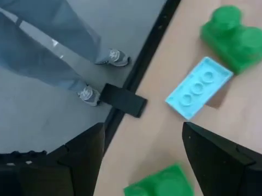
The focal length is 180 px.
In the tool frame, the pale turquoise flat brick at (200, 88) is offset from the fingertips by 2.6 in right, 0.1 in up and 3.0 in forward.
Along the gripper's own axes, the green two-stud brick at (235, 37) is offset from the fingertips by 3.5 in right, 2.1 in up and 2.9 in forward.
